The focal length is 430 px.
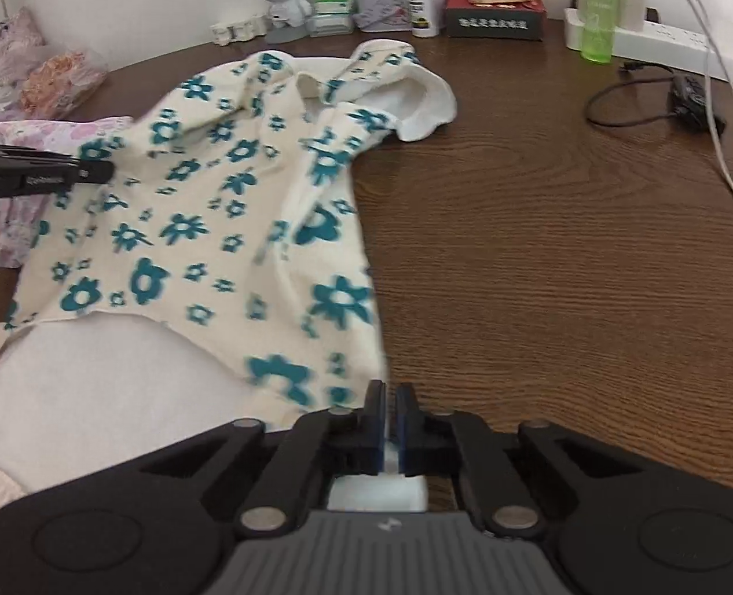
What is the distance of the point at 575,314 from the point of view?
185 mm

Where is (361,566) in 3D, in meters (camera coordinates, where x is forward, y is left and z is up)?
(0.048, 0.001, -0.035)

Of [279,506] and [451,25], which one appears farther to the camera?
[451,25]

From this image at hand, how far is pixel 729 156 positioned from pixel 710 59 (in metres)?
0.17

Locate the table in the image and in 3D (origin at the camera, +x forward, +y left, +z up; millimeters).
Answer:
(565, 255), at (206, -103, 22)

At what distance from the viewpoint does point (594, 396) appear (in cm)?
16.0

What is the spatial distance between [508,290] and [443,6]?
1.269ft

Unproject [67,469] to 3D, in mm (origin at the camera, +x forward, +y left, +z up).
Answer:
(175, 160, -91)

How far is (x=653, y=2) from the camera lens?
343 mm

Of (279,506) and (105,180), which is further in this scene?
(105,180)

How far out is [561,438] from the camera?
0.08 metres

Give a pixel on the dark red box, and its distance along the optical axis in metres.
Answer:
(494, 21), 0.372 metres

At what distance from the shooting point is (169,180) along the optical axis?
1.028 ft

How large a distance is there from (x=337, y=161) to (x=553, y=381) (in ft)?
0.54

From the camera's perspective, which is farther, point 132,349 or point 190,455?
point 132,349

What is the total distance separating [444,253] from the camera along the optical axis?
222mm

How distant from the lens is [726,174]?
0.21 m

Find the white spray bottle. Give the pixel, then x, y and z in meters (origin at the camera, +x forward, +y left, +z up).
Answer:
[424,6], at (0.383, -0.057, 0.311)

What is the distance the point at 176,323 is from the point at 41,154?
0.578ft

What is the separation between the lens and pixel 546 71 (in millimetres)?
328
